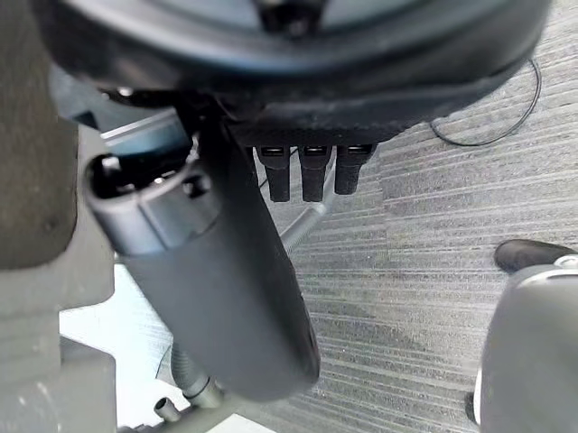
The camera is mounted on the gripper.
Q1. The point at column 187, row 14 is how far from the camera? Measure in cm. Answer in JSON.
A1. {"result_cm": 3.8}

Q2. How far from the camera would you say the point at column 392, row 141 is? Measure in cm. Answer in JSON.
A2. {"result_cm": 64.0}

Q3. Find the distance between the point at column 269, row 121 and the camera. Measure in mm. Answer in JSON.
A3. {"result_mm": 67}

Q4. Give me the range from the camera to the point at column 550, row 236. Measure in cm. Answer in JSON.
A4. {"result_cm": 47.5}

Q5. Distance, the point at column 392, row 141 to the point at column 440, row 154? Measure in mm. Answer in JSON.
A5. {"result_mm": 111}

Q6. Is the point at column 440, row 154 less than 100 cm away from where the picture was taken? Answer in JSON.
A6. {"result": true}

